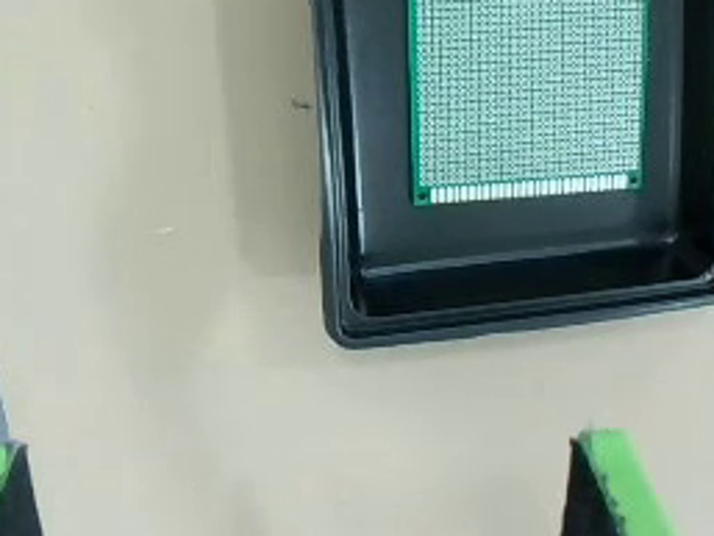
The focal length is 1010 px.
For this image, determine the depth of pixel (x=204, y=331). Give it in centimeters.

34.6 cm

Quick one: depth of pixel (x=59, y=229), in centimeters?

32.6 cm

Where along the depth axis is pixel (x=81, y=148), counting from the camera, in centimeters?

31.5 cm

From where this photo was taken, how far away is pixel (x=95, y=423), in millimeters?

358 mm

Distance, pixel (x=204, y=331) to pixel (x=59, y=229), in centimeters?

6.2 cm

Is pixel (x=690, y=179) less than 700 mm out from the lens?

Yes

